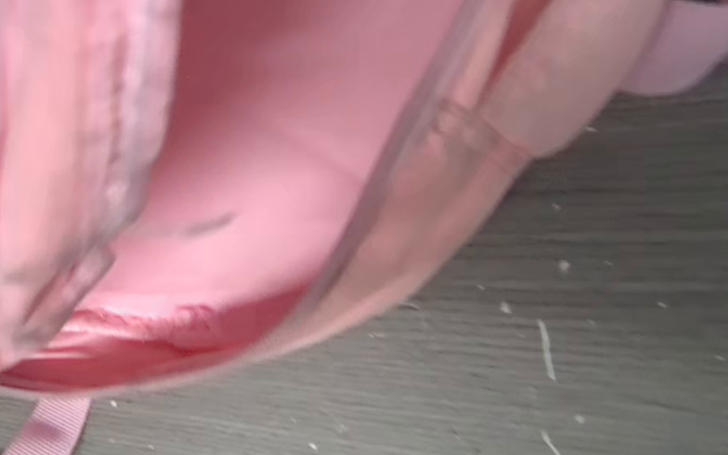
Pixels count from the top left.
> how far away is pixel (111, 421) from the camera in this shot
22.5 cm
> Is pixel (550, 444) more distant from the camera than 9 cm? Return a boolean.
true
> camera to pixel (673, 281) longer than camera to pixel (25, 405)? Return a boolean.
false
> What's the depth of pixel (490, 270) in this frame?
19.2 cm
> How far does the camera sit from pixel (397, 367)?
19.8 cm
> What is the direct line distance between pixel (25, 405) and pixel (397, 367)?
17.7 cm
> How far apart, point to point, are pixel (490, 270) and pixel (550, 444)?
5.1 cm
